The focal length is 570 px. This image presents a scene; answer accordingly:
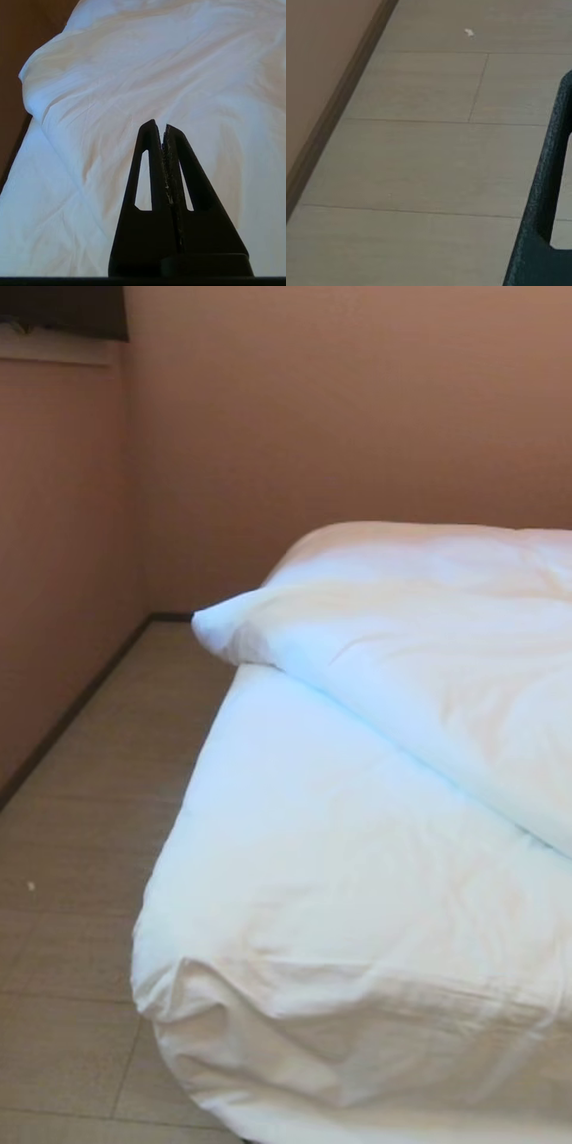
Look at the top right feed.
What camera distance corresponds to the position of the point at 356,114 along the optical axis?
3.799 feet

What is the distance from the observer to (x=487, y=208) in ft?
3.101

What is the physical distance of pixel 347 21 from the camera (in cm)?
118.6

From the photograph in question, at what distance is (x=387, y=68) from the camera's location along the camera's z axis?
1.236 meters

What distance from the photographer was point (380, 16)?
1.314 metres

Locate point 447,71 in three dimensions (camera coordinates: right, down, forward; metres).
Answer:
(0.043, -0.148, 1.190)

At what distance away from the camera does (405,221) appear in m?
0.971

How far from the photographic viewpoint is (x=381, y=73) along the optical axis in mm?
1227

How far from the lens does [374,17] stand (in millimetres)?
1292

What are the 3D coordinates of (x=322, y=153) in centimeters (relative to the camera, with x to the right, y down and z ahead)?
(-18.6, 1.7, 111.1)

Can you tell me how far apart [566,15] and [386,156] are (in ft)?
1.683

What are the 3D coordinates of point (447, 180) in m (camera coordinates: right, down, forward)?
(0.037, 0.063, 1.002)

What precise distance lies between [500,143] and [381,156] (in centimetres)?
21.6

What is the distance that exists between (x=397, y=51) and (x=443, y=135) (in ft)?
0.931

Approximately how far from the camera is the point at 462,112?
1.103 meters

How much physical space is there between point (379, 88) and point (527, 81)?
30.1cm
